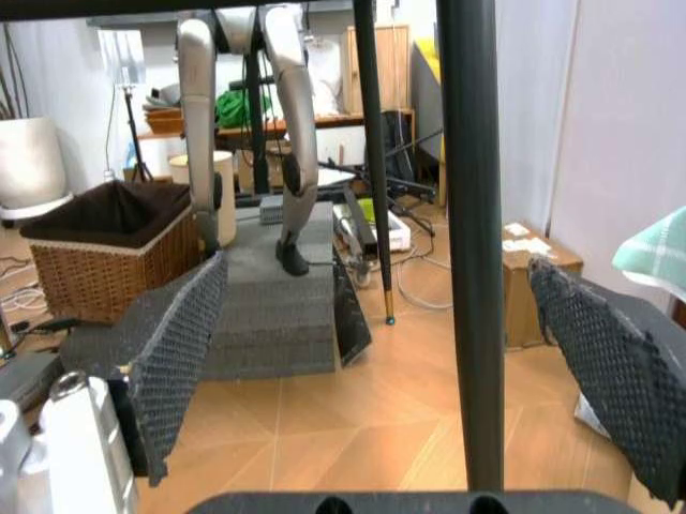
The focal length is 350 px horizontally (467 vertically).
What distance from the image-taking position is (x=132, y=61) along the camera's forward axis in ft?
6.148

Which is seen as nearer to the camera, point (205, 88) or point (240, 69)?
point (205, 88)

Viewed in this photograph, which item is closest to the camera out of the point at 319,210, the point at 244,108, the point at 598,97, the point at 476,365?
the point at 476,365

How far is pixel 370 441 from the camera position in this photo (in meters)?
0.794

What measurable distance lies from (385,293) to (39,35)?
2724 millimetres

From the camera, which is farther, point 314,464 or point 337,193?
point 337,193

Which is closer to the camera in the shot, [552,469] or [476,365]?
[476,365]

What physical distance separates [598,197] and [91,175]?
9.940 feet

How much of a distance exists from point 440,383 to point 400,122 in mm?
1645

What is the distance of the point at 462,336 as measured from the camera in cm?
34.8

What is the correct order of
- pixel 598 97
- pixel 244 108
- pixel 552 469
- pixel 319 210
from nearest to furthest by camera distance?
pixel 552 469
pixel 598 97
pixel 319 210
pixel 244 108

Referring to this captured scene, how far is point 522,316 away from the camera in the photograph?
38.78 inches

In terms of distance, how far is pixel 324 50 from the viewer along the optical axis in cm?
240.6

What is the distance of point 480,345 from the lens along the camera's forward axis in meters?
0.340

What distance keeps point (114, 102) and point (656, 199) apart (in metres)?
2.929

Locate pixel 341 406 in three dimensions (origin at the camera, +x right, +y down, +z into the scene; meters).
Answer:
(-0.001, 0.285, 0.885)

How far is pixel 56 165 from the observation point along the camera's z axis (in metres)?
2.254

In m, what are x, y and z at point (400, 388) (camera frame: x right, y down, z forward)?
(0.157, 0.261, 0.924)

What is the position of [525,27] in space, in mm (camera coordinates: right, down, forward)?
(617, -581, 1147)

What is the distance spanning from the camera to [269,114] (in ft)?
7.584

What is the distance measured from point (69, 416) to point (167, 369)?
0.064 ft

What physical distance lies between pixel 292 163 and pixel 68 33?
2.295m

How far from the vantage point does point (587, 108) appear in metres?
0.916
